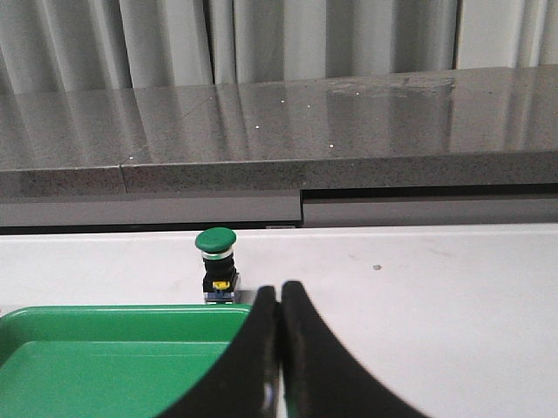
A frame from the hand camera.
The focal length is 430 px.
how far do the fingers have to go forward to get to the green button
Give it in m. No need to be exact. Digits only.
0.26

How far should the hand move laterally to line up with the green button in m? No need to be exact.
0.06 left

